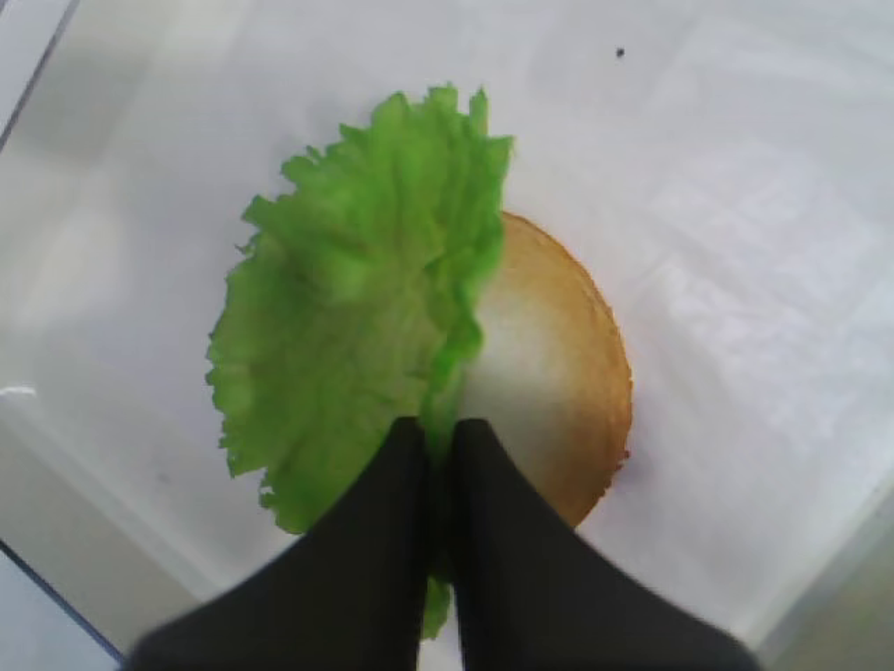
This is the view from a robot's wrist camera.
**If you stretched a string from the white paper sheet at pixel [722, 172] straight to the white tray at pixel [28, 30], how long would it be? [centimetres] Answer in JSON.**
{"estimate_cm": 21.3}

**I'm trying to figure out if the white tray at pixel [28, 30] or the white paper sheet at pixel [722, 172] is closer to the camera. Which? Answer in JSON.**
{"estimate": "white paper sheet"}

